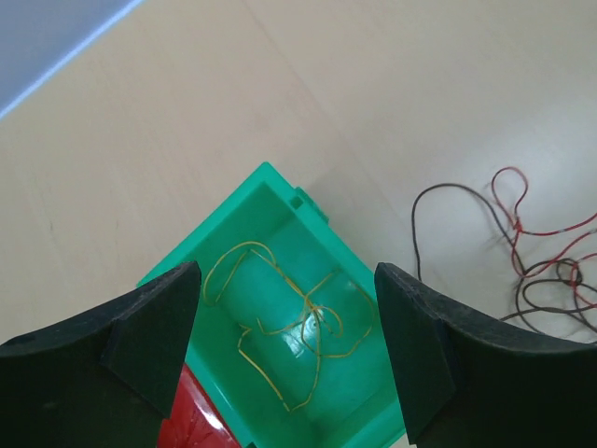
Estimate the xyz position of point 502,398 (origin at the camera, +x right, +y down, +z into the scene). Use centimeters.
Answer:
(3.2, 2.7, 5.8)

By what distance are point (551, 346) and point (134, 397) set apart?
0.306 ft

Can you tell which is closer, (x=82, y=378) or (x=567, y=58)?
(x=82, y=378)

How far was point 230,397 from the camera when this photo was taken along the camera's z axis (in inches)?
8.18

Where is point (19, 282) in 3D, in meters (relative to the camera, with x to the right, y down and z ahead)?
(-0.286, 0.054, 0.367)

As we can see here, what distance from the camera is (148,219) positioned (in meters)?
0.336

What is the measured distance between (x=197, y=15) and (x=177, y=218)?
0.671 feet

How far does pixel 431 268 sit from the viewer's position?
0.264m

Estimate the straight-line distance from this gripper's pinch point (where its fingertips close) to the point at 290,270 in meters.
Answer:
0.142

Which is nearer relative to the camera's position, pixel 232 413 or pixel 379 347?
pixel 232 413

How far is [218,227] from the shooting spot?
0.236 m

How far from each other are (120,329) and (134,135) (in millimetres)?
318

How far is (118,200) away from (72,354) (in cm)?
31.5

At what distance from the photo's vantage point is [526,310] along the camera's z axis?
0.799 feet

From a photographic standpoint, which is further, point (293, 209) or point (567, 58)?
point (567, 58)

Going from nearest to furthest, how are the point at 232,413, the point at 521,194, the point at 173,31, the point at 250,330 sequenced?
the point at 232,413 < the point at 521,194 < the point at 250,330 < the point at 173,31

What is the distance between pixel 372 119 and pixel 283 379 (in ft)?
0.709

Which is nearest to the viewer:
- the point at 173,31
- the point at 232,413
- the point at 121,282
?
the point at 232,413

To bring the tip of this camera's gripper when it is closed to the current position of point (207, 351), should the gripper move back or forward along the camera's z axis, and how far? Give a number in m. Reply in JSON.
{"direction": "forward", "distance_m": 0.080}

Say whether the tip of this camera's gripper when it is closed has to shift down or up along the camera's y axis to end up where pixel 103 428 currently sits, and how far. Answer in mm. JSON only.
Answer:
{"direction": "down", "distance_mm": 27}

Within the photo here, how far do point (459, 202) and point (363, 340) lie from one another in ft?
0.404

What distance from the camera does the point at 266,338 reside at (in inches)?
11.31

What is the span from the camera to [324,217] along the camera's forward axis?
0.272 metres

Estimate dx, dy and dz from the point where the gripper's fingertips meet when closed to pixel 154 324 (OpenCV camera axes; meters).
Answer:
(-0.036, 0.011, -0.045)

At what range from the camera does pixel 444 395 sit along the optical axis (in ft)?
0.262

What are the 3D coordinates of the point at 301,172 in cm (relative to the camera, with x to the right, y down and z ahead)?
(0.0, -4.7, 30.3)

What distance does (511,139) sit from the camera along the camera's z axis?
263 millimetres
